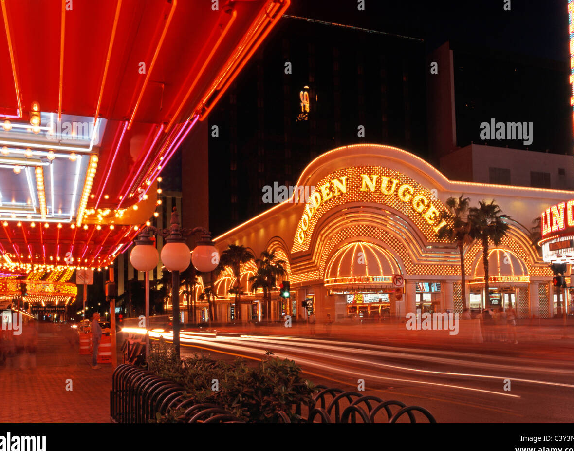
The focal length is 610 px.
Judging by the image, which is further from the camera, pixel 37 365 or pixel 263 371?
pixel 37 365

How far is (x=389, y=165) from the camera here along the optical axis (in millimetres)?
54007

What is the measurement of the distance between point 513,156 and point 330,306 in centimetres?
3072

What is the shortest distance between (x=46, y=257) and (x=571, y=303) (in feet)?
176

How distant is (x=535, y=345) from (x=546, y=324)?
1570cm

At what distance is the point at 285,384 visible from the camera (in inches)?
236

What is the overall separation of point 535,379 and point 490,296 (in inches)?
1859

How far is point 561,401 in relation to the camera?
11363 millimetres

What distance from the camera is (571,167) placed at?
239ft

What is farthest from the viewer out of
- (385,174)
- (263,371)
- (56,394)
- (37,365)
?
(385,174)

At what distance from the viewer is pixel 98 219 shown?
60.6 feet

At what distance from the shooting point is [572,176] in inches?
2850

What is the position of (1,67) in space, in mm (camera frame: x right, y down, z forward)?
(-3020, -1670, 6473)

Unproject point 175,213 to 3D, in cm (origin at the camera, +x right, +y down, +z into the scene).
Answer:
(-194, -21, 1073)

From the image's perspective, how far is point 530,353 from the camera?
885 inches

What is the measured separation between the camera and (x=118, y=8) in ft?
17.4

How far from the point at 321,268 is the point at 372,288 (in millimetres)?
4993

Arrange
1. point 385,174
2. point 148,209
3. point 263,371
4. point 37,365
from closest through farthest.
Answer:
point 263,371 → point 148,209 → point 37,365 → point 385,174

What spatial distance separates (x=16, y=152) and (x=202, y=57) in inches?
213

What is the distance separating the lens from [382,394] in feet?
41.0

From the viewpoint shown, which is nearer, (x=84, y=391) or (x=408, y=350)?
(x=84, y=391)

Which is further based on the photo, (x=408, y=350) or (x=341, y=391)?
(x=408, y=350)
